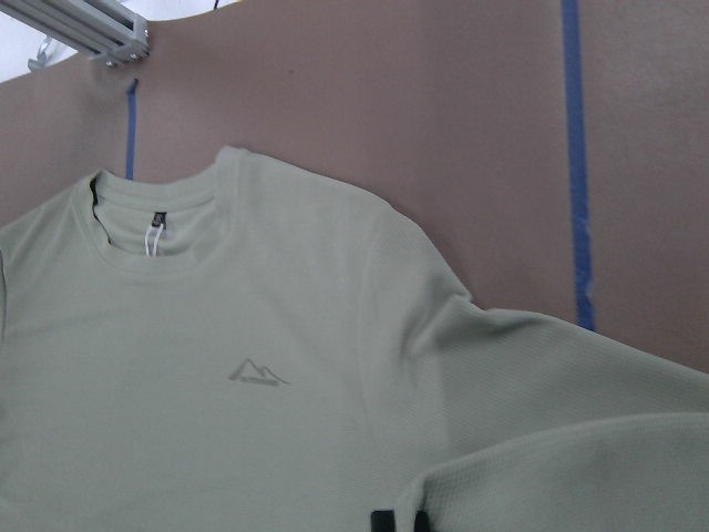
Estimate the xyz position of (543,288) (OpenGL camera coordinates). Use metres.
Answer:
(0.118, -0.015, -0.323)

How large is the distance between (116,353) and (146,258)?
0.092m

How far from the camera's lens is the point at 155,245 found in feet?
1.552

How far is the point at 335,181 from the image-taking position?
1.304 feet

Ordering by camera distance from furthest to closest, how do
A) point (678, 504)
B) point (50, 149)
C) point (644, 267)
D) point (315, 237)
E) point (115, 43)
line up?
1. point (50, 149)
2. point (115, 43)
3. point (315, 237)
4. point (644, 267)
5. point (678, 504)

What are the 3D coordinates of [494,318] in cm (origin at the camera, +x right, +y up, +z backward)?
(9.1, -3.5, -33.4)

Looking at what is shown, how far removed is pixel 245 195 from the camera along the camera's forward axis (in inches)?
17.11

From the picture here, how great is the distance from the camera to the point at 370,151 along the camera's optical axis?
0.387 metres

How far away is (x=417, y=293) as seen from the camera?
0.355 meters

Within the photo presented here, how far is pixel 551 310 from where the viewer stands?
32.0 cm

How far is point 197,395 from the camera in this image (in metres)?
0.430

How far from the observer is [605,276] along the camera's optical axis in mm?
309

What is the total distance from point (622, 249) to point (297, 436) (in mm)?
256

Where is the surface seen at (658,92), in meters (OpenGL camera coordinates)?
(0.182, 0.103, -0.307)

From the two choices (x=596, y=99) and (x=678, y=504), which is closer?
(x=678, y=504)

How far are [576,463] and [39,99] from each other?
2.091 ft

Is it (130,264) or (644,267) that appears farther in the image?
(130,264)

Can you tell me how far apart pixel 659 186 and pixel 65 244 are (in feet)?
1.738

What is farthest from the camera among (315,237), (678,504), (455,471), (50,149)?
(50,149)

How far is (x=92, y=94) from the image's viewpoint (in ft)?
1.756

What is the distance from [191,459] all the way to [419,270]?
0.817 ft

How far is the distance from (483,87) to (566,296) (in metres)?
0.153

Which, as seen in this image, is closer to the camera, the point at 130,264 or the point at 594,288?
the point at 594,288
